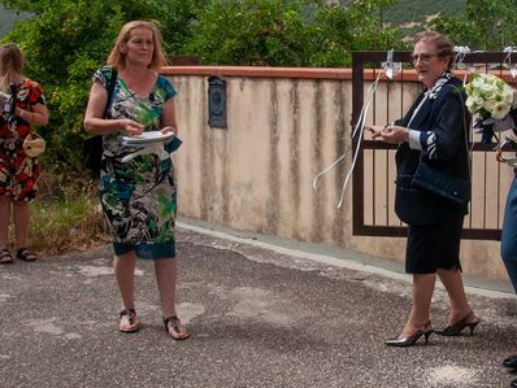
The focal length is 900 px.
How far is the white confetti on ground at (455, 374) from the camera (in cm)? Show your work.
Edge pixels: (428, 374), (476, 374)
Physical size ≈ 25.0 cm
Size in the image = 476 − 428 = 48 px
Distance from the camera = focal length × physical size ÷ size in the image = 900 × 25.0 ÷ 48 = 468.8 cm
